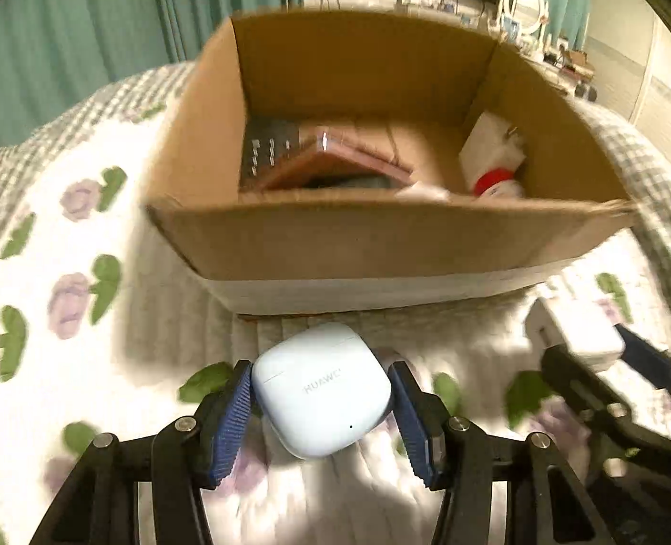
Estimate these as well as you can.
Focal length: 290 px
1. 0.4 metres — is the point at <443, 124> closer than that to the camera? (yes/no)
yes
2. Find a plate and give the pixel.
I can't find the plate in this picture.
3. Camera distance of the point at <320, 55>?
0.182 metres
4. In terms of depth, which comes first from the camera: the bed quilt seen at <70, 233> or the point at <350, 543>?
the point at <350, 543>
